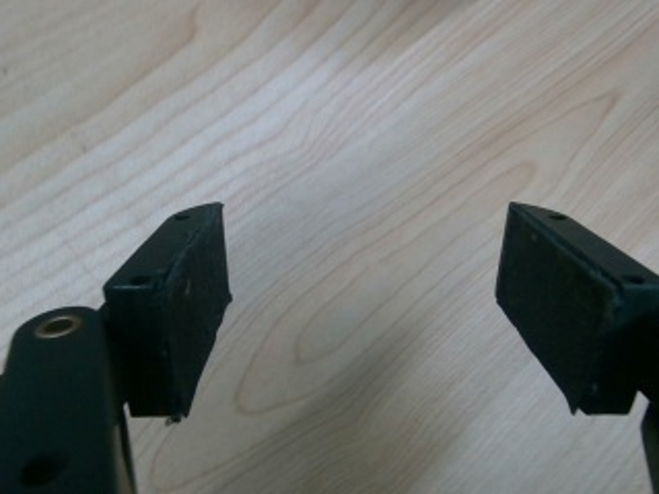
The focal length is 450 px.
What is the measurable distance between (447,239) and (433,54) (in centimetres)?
7.6

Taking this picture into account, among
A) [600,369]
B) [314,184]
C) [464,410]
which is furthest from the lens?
[314,184]

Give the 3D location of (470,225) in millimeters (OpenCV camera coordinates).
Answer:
(47, -7, 148)

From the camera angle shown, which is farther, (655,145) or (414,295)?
(655,145)

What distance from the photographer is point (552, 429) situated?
128 mm

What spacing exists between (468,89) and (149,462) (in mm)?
161

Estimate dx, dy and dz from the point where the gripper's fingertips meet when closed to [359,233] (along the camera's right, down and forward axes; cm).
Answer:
(0.4, 0.0, 3.8)

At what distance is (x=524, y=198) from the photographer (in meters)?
0.15

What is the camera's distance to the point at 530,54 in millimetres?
173

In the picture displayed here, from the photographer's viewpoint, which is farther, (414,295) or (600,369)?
(414,295)

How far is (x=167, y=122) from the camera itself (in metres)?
0.16

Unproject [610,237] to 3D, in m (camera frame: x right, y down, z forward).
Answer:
(0.094, -0.003, 0.148)

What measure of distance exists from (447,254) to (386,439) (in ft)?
0.20

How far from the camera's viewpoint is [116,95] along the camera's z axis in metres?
0.16

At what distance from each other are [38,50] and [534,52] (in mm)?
188

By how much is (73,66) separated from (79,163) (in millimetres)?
41

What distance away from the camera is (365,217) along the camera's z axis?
0.15 meters

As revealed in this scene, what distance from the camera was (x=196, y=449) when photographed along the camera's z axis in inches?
4.85

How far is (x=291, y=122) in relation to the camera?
15.8 cm

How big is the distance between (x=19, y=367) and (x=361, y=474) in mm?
92

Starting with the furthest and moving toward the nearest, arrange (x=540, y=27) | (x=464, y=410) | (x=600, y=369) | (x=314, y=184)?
(x=540, y=27) > (x=314, y=184) > (x=464, y=410) > (x=600, y=369)

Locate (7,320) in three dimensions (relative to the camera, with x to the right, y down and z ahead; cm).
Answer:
(-9.6, 2.2, 13.3)

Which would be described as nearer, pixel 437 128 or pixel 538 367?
pixel 538 367

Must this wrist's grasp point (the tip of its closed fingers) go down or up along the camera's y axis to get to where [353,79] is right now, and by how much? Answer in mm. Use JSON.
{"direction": "up", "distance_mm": 58}

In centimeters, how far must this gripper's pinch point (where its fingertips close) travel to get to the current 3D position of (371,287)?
3.7

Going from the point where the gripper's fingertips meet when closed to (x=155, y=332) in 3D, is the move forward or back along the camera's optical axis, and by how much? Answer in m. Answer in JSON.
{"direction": "back", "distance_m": 0.035}

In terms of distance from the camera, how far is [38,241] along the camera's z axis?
0.462 ft
